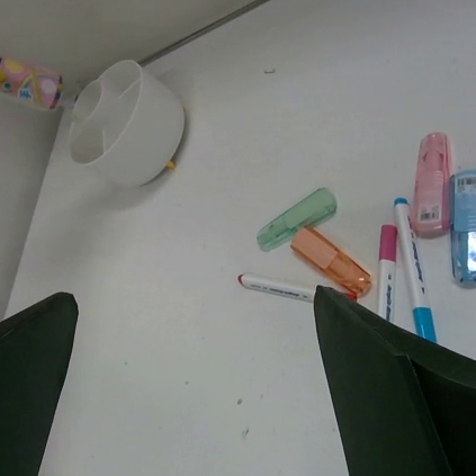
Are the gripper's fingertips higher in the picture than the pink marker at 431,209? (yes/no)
no
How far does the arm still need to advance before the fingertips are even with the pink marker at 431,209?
15.1 cm
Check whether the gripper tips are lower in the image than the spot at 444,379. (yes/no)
no
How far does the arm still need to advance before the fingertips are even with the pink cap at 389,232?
15.2 cm
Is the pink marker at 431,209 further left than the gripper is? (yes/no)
no
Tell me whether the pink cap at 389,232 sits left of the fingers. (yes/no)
no
